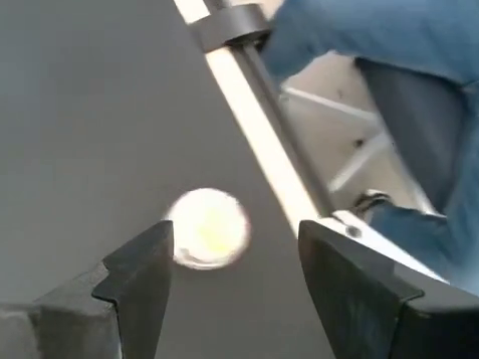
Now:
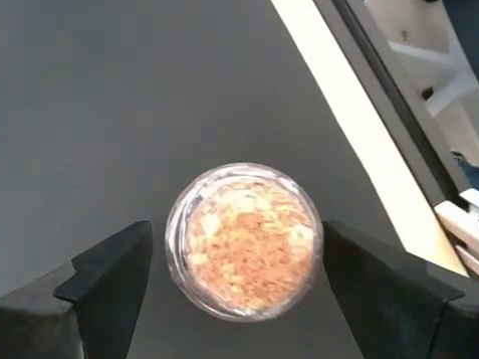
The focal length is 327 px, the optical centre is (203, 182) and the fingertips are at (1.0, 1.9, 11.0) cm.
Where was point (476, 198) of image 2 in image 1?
[344, 215]
